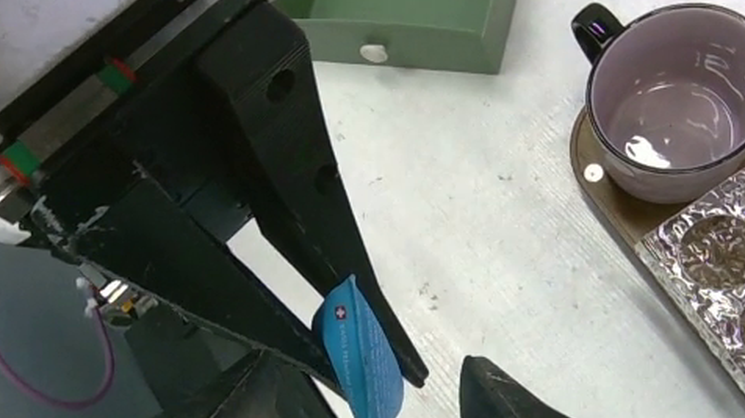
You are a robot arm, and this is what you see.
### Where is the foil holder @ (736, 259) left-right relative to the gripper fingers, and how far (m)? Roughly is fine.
right by 0.18 m

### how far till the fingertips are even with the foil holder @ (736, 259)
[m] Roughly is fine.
around 0.12 m

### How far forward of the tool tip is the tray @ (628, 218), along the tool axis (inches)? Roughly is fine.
around 8 in

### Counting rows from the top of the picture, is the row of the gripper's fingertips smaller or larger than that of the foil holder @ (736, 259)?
larger

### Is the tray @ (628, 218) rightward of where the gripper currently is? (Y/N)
Y

